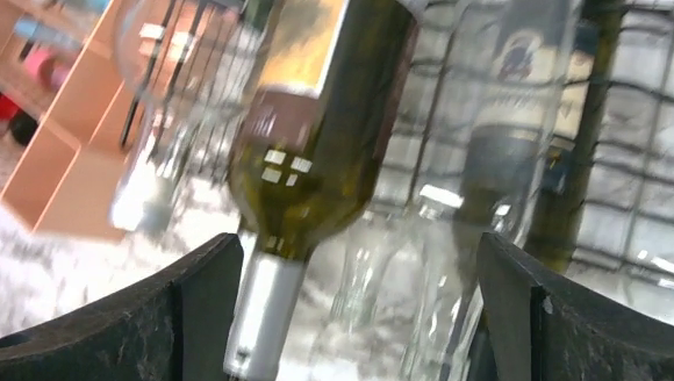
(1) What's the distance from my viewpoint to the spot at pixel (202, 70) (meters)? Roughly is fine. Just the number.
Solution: 0.28
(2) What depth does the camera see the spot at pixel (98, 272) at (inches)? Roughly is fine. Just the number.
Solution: 21
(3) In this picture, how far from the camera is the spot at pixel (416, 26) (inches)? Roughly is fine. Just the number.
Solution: 10
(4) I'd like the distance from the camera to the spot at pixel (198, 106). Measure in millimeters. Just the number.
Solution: 288
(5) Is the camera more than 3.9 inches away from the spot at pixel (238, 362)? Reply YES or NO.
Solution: YES
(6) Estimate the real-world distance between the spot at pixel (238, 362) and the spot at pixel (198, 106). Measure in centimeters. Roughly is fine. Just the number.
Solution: 14
